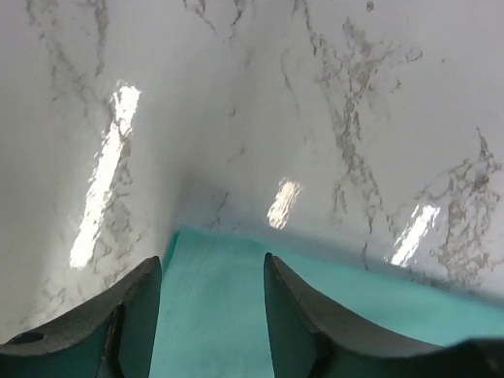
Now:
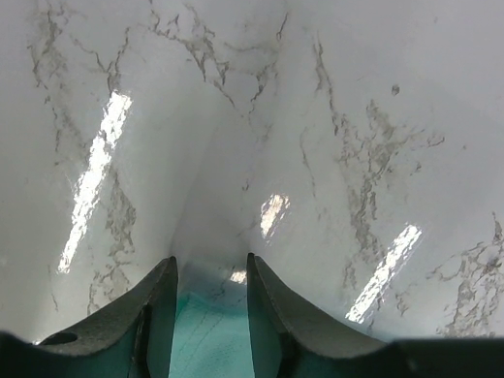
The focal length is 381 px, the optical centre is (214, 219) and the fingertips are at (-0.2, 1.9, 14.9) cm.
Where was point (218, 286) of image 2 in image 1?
[213, 215]
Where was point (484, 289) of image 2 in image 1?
[474, 208]
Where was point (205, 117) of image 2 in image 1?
[189, 46]
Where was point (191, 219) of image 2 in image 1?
[183, 148]
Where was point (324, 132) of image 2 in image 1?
[303, 53]
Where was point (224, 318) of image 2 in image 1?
[221, 245]
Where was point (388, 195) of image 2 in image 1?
[370, 114]
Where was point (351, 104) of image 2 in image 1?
[327, 23]
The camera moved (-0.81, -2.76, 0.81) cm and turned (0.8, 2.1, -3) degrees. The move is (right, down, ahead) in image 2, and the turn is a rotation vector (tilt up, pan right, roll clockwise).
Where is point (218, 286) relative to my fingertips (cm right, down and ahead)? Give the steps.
Same point in image 1: (213, 215)
Lens distortion: small
Corrected for the turn = (213, 215) rotated by (-0.8, -2.1, 3) degrees = (199, 220)
Disparity in y = 220 − 286 = -66 px
Pixels from centre = 220 − 219 = 1 px
Depth = (focal length × move down − pixels from centre × move ahead) ÷ disparity = (381 × (-2.76) − 1 × 0.81) ÷ (-66) = (-1051.56 − 0.81) ÷ (-66) = -1052.37 ÷ (-66) = 15.9 cm
Right of the camera = (x − centre x) × depth ÷ focal length = (218 − 214) × 15.9 ÷ 381 = 0.2 cm
Down from the camera = (y − centre y) × depth ÷ focal length = (286 − 219) × 15.9 ÷ 381 = 2.8 cm
Offset = (right, down, depth) − fingertips = (0.2, 2.8, 15.9) − (-0.2, 1.9, 14.9) = (0.4, 0.9, 1.0) cm
Between the fingers? maybe
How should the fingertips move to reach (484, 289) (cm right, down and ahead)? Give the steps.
Same point in image 1: (474, 208)
Lens distortion: small
Corrected for the turn = (474, 208) rotated by (-0.8, -2.1, 3) degrees = (454, 226)
Disparity in y = 226 − 289 = -63 px
Pixels from centre = 226 − 219 = 7 px
Depth = (focal length × move down − pixels from centre × move ahead) ÷ disparity = (381 × (-2.76) − 7 × 0.81) ÷ (-63) = (-1051.56 − 5.67) ÷ (-63) = -1057.23 ÷ (-63) = 16.8 cm
Right of the camera ≈ 12.1 cm
Down from the camera ≈ 3.1 cm
Offset = (right, down, depth) − fingertips = (12.1, 3.1, 16.8) − (-0.2, 1.9, 14.9) = (12.3, 1.2, 1.9) cm
Between the fingers? no
